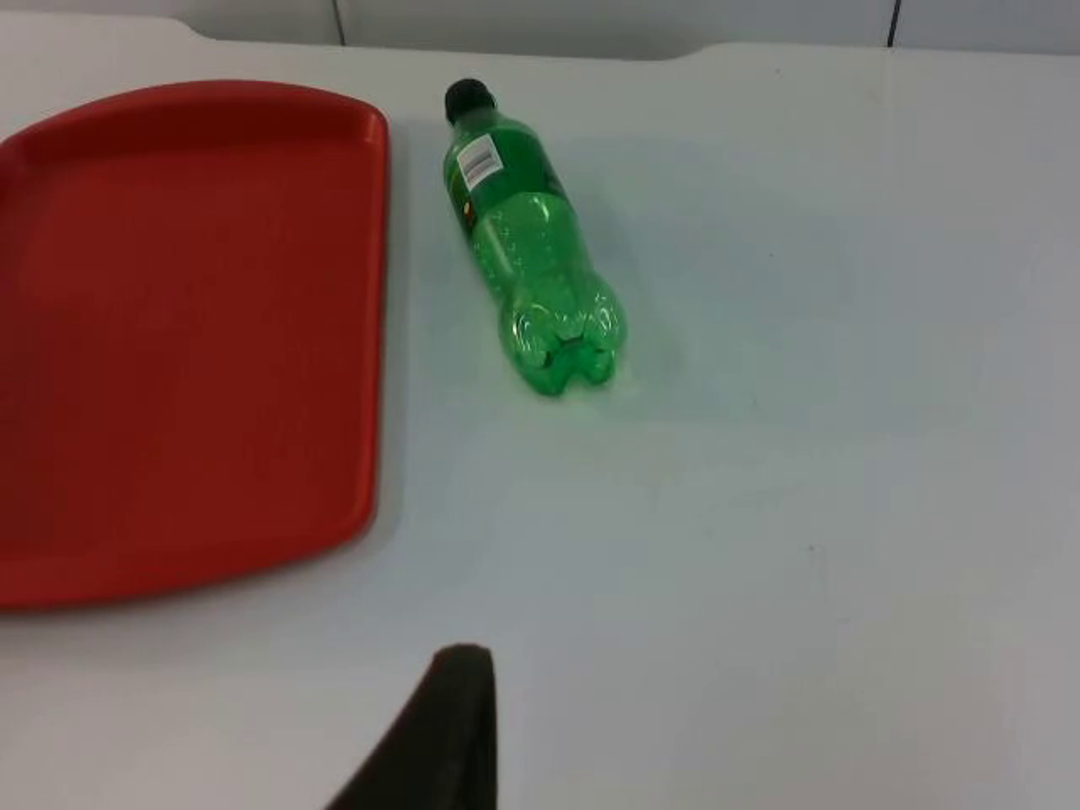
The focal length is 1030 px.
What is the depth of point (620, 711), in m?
0.408
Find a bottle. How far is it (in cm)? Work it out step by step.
Pixel: (561, 313)
Opposite edges: (476, 257), (574, 211)
Size in the image = √((574 − 476)² + (257 − 211)²) = 108 px
Physical size ≈ 5.6 cm
Distance = focal length × physical size ÷ size in the image = 1030 × 5.6 ÷ 108 = 53.4 cm
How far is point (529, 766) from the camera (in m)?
0.396
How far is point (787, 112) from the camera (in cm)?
66.7
